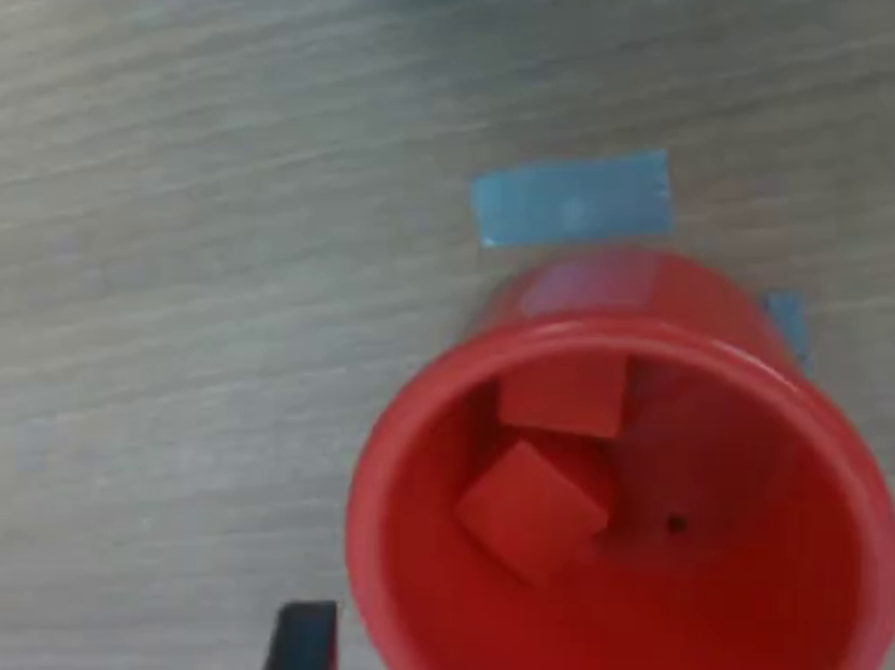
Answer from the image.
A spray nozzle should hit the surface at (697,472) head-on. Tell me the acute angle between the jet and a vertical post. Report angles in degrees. about 4°
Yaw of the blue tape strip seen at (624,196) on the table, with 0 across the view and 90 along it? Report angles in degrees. about 9°
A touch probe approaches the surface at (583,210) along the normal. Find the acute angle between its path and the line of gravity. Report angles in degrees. about 0°
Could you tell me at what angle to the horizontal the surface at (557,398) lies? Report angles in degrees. about 1°
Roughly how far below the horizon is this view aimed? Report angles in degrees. about 66°
